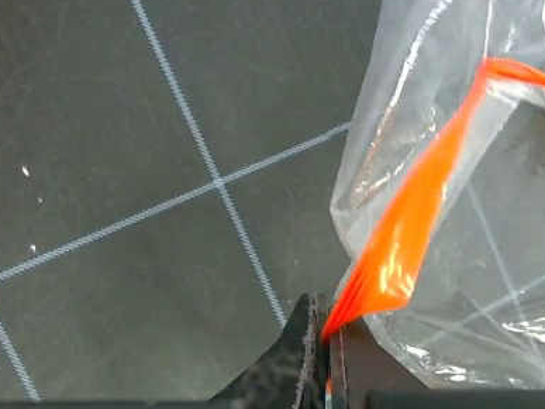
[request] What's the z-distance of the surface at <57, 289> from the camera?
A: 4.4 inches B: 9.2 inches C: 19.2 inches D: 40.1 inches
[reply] B
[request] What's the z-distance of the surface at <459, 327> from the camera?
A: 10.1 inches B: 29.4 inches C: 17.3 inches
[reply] A
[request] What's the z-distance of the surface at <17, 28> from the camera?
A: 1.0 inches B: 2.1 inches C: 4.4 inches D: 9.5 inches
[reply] D
